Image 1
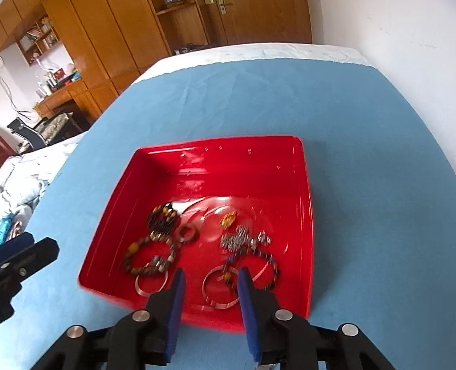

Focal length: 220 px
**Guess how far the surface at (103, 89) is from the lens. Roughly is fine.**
About 206 cm.

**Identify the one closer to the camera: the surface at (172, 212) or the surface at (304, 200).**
The surface at (304, 200).

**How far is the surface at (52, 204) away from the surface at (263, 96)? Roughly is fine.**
About 55 cm.

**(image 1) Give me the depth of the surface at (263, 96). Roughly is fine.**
About 49 cm.

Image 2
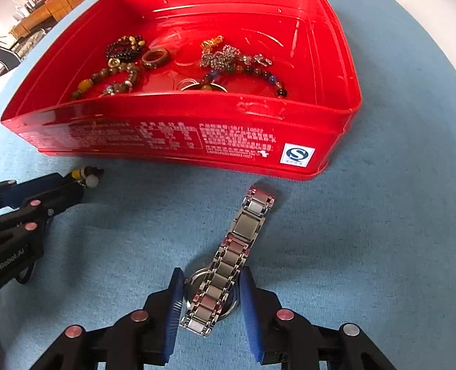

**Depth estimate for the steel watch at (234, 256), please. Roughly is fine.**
About 11 cm.

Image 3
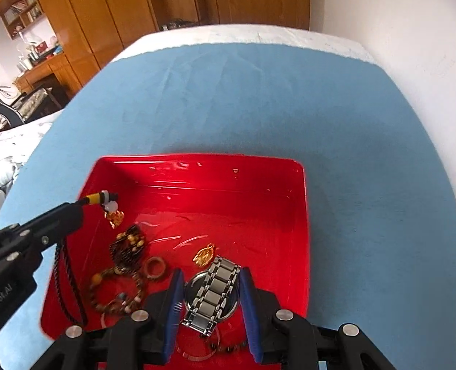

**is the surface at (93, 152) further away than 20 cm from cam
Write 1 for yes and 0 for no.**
1

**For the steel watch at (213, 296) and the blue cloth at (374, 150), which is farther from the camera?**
The blue cloth.

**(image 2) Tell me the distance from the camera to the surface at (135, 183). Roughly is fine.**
About 14 cm.

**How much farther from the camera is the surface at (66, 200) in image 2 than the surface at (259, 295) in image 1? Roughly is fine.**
3 cm.

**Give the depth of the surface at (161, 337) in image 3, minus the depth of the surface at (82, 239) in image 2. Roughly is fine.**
-7 cm.

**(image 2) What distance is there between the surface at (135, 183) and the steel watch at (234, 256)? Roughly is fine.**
About 8 cm.

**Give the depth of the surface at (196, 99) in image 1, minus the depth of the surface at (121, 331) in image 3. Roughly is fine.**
48 cm.

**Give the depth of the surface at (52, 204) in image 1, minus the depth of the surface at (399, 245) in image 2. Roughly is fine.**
28 cm.

